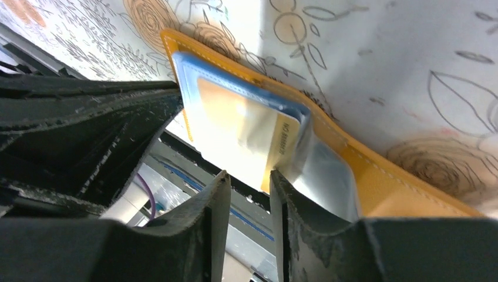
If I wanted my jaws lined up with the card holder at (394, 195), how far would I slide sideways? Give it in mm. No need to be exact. Right by 60 millimetres.
